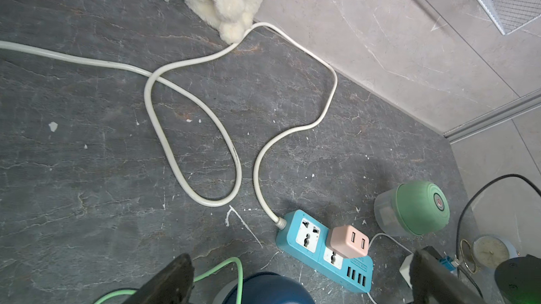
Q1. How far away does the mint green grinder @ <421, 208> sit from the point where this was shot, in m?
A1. Approximately 0.369 m.

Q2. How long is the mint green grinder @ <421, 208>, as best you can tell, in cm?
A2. 12.7 cm or so.

